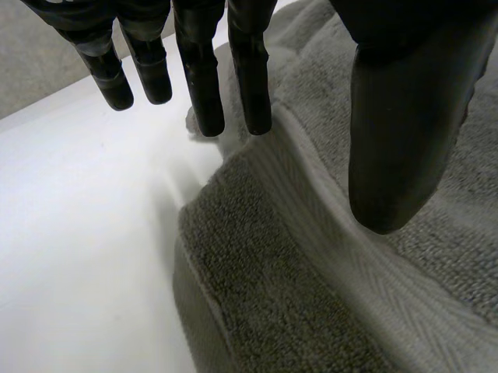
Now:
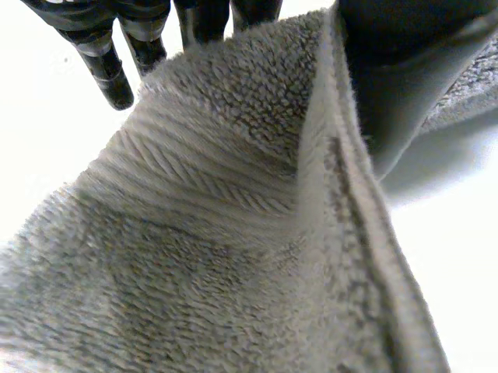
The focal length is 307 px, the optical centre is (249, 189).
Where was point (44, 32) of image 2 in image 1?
out of view
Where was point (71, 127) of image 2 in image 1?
[88, 85]
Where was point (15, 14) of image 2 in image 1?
out of view
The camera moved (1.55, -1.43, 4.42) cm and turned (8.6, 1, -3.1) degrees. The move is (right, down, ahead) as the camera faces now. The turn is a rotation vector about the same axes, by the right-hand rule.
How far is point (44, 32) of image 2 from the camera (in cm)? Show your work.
In image 1: out of view, so can't triangulate
Depth by eye ~ 52.9 cm
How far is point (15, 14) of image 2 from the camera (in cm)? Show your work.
In image 1: out of view, so can't triangulate
Depth by eye ~ 50.5 cm
